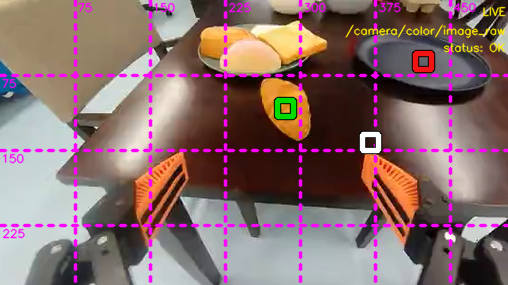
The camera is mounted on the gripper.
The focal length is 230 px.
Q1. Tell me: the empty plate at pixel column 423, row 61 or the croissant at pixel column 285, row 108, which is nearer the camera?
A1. The croissant

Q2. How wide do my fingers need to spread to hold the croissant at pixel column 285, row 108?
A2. Around 66 mm

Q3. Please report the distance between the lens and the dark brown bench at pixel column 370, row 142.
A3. Around 315 mm

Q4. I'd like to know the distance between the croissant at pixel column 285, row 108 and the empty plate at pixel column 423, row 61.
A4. Around 370 mm

